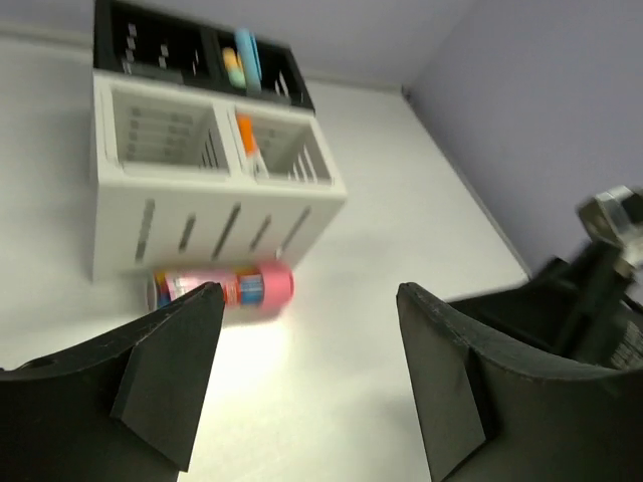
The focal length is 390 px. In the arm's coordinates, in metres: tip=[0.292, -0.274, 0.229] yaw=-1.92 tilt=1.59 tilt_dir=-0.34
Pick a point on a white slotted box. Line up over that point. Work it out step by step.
White slotted box: at (184, 200)
Going straight down, the gripper lands at: (189, 431)
Gap right in the image ≈ -0.054 m
Gap up in the image ≈ 0.117 m
Image right, in the arm's axes = (cos(yaw), sin(yaw)) = (cos(-1.92), sin(-1.92)) = (-0.342, -0.940)
Image up, in the arm's axes = (-sin(yaw), cos(yaw)) = (0.940, -0.342)
Move = gap right × image right + gap up × image up = -0.054 × (-0.342, -0.940) + 0.117 × (0.940, -0.342) = (0.128, 0.011) m
Goal = tip + move = (0.292, -0.274) + (0.128, 0.011) = (0.420, -0.263) m
Length of the move = √(0.128² + 0.011²) = 0.128 m
Lined up to begin with (within 0.02 m)? 0.128 ≥ 0.02, so no
